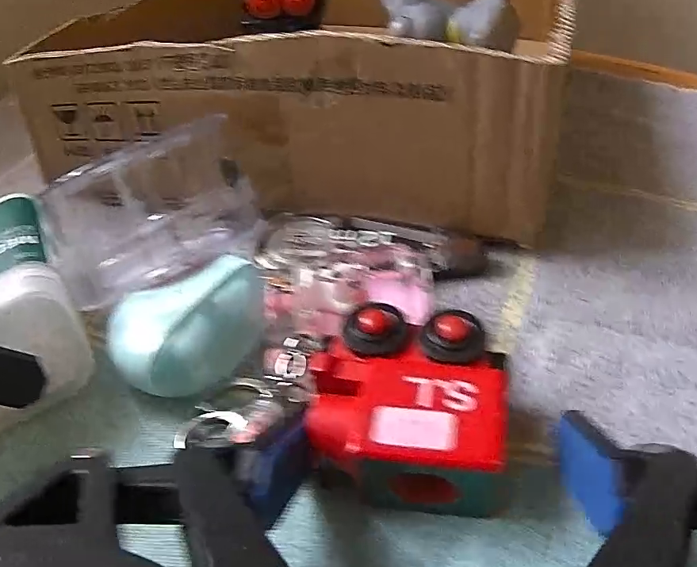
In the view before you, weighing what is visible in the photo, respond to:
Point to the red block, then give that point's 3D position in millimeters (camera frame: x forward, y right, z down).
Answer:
[419,412], at (123, 15, 27)

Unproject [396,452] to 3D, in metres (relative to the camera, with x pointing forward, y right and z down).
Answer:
(0.117, 0.009, 0.034)

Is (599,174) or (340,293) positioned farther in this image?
(599,174)

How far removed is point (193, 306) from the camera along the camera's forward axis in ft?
0.585

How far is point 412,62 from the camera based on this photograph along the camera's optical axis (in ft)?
0.600

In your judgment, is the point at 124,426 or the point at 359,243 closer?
the point at 124,426

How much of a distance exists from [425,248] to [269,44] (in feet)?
0.302

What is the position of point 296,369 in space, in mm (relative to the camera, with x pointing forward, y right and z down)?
(171, -15, 25)

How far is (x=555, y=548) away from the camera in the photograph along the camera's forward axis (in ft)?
0.433

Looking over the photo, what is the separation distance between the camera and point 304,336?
17.9 cm

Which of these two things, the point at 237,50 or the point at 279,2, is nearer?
the point at 237,50

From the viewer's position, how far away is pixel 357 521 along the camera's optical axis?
0.472 ft

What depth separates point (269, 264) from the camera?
0.209m

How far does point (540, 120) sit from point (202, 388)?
136mm

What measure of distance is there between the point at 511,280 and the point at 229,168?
4.29 inches

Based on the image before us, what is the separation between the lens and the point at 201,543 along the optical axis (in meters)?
0.069

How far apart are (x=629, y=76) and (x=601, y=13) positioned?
0.712 metres

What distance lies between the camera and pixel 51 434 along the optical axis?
0.561 ft
